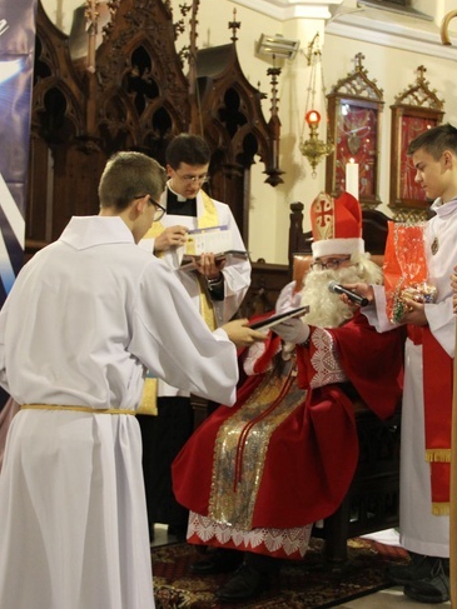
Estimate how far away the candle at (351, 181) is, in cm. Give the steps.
Opposite edges: (353, 158), (353, 197)
Real size ≈ 29.7 cm
Size in pixels = 197 - 158 = 39 px
Focal length ≈ 950 px
Depth = focal length · real size / size in pixels = 950 · 29.7 / 39 = 723.5 cm
